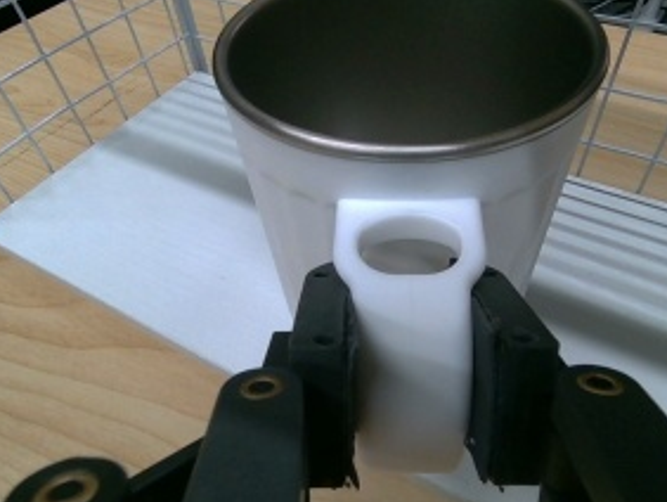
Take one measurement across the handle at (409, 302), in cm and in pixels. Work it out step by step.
Physical size ≈ 4.6 cm
Opposite edges: (409, 202), (409, 470)
Size in the image = 470 − 202 = 268 px
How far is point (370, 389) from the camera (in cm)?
8.2
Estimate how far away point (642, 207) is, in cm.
21.9
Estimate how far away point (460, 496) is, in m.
0.151
